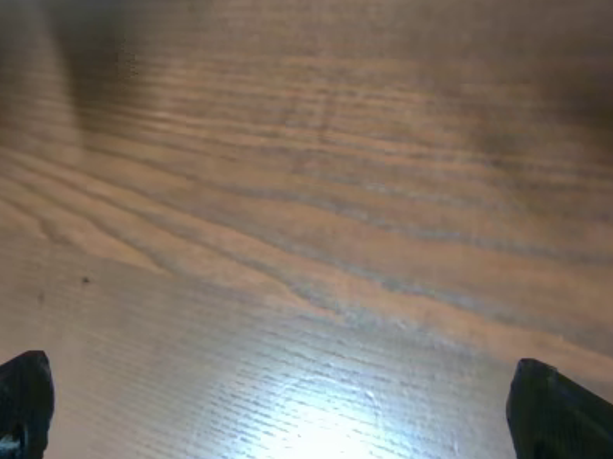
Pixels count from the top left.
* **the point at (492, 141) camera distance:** 222 mm
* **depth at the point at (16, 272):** 319 mm
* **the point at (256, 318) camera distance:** 255 mm
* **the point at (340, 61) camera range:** 250 mm
